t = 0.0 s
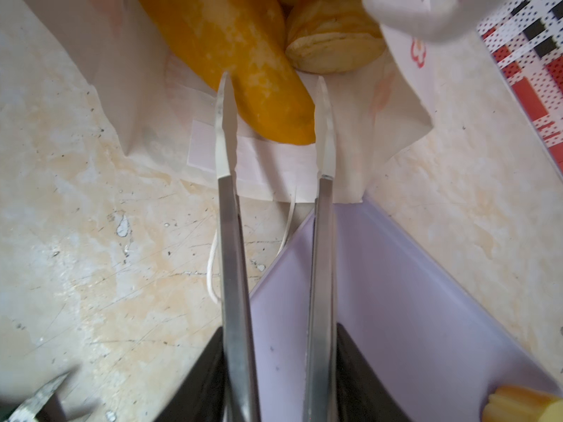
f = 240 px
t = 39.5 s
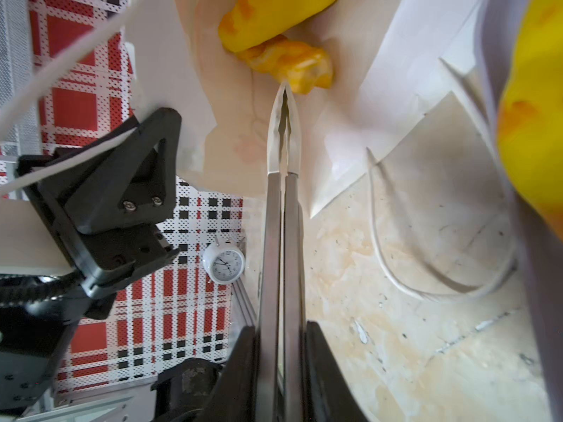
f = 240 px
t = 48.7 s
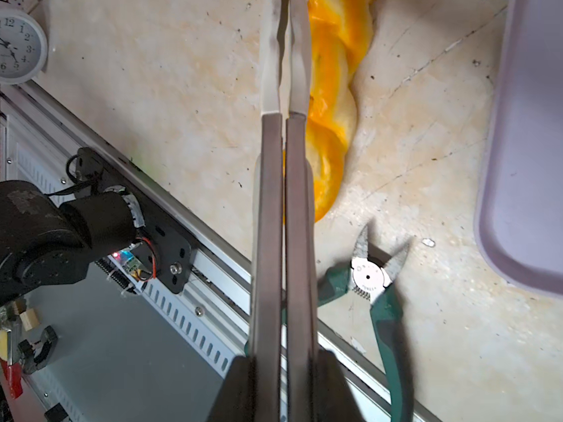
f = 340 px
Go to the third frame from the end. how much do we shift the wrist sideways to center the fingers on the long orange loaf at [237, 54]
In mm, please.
25 mm to the left.

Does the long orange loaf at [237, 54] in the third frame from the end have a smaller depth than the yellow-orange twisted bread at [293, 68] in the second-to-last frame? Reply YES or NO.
YES.

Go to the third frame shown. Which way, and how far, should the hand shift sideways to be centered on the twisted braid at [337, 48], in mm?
39 mm to the right.

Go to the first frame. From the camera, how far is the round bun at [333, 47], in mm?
179 mm.

